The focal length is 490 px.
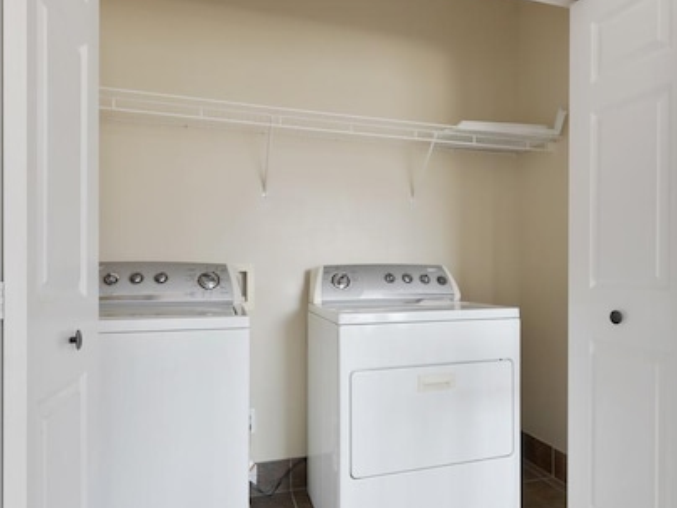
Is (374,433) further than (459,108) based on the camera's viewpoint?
No

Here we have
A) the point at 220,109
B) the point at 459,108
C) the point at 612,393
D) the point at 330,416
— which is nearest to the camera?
the point at 612,393

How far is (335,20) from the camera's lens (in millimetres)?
2561

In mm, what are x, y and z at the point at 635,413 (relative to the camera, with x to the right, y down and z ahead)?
(928, 496, 1415)

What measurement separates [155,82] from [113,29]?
0.86ft

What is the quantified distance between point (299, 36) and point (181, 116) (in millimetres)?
743

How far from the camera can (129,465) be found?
1.53 meters

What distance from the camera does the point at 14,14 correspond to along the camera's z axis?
91 cm

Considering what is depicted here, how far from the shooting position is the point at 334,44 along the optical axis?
100 inches

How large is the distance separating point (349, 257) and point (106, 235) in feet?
3.54

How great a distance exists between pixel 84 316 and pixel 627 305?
153 centimetres

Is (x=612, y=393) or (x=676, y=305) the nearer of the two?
(x=676, y=305)

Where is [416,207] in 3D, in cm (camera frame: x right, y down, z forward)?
(43, -24, 261)

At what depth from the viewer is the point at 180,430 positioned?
1.56m

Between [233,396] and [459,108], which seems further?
[459,108]

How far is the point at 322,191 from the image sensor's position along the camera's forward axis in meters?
2.48

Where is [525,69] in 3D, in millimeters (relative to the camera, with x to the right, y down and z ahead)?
(1059, -1030, 2739)

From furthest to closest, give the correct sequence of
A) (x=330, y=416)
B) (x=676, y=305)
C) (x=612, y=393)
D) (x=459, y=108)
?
(x=459, y=108)
(x=330, y=416)
(x=612, y=393)
(x=676, y=305)

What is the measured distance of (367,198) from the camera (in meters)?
2.54

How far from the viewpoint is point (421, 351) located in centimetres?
176

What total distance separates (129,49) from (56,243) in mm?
1512

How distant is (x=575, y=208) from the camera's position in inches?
67.0

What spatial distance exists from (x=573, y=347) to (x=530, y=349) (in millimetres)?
911
